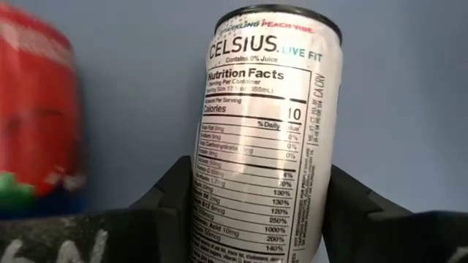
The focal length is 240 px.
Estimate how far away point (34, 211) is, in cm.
6.8
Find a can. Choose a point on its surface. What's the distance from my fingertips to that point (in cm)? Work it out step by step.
Where the fingertips would meet: pixel (259, 173), depth: about 10.9 cm
Can: pixel (262, 164), depth: about 6.9 cm
Ahead = object depth - fingertip depth = 6.9 - 10.9 = -4.0 cm
Right of the fingertips: about -0.3 cm
Down from the fingertips: about -1.0 cm
Straight-line distance = sqrt(ahead^2 + right^2 + down^2) = sqrt((-4.0)^2 + (-0.3)^2 + (-1.0)^2) = 4.1 cm
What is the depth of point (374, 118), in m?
0.14
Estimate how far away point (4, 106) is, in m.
0.06
